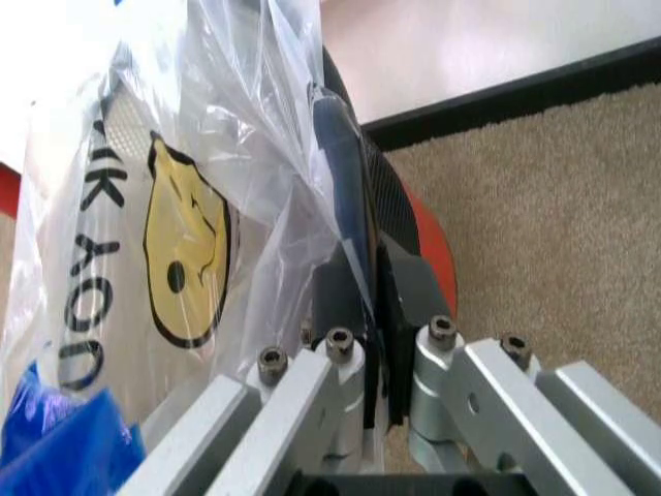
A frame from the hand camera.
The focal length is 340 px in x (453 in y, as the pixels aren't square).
[INFO] the surface at (x=489, y=37) distance to camera: 381 mm
[INFO] closest to lens, the surface at (x=632, y=307) or the surface at (x=403, y=167): the surface at (x=632, y=307)
[INFO] farther from camera (the surface at (x=653, y=254) vs the surface at (x=486, y=410)): the surface at (x=653, y=254)
[INFO] d(the surface at (x=403, y=167), the surface at (x=432, y=320)): 439 mm
[INFO] the surface at (x=530, y=262) z-depth: 396 mm
[INFO] depth of the surface at (x=432, y=320): 94 mm
